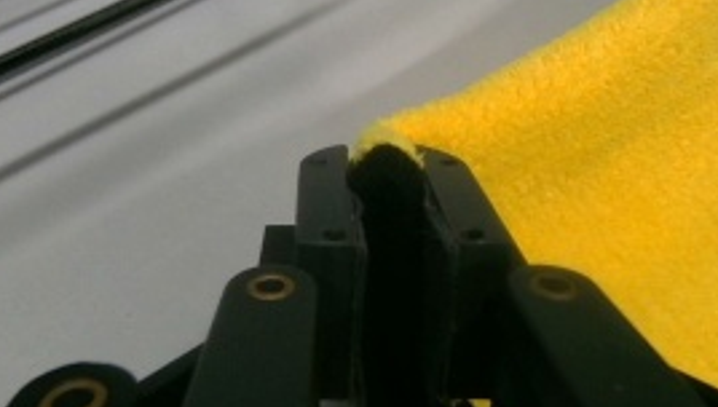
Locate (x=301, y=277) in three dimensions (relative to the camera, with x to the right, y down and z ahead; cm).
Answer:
(-0.7, 0.9, 7.2)

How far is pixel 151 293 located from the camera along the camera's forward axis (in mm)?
122

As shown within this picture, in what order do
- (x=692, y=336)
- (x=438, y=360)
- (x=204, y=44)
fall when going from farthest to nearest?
(x=204, y=44) → (x=692, y=336) → (x=438, y=360)

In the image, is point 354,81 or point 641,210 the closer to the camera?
point 641,210

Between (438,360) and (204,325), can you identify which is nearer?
(438,360)

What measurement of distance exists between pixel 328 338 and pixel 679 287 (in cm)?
6.7

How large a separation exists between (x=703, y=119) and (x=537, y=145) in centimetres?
4.1

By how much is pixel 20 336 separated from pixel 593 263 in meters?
0.112

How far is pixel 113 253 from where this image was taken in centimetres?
12.3

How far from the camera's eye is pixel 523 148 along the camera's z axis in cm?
11.1

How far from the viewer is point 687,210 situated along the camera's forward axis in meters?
0.118

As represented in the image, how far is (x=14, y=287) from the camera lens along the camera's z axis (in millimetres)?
116

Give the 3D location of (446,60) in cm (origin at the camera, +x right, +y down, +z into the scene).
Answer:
(2.4, -4.0, 16.2)

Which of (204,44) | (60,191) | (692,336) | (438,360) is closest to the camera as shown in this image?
(438,360)

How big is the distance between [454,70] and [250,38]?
2.22 inches

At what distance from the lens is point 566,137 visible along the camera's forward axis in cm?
11.3

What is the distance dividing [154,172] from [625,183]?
10.1cm

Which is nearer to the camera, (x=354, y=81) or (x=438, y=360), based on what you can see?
(x=438, y=360)

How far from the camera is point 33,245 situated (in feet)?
0.394

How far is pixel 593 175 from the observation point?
11.8 cm

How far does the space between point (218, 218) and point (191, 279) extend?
0.050 ft

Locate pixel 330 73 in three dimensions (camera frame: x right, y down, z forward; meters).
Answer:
(-0.008, -0.035, 0.153)

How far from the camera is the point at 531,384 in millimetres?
65
